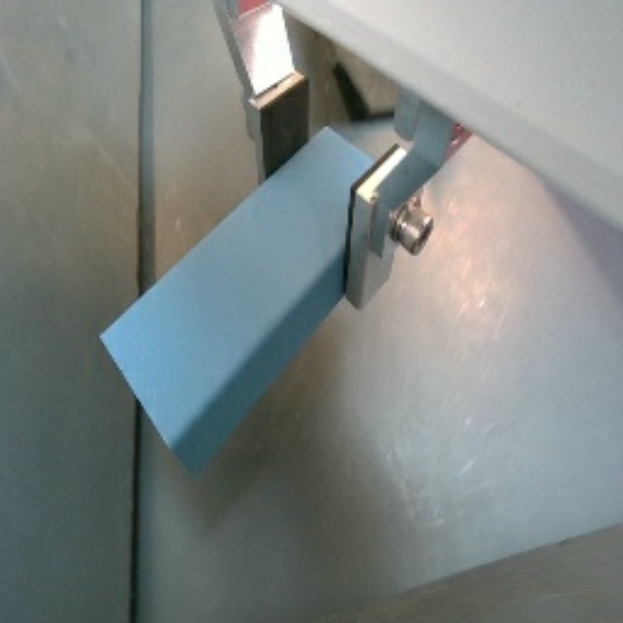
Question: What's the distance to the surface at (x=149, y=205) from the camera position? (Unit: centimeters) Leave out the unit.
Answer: 21.9

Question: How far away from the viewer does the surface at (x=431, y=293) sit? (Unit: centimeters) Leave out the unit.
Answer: 19.9

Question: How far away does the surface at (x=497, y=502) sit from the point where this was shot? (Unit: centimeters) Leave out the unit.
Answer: 15.6

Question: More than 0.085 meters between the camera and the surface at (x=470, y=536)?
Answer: Yes

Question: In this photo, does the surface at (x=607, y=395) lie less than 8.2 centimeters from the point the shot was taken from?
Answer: No

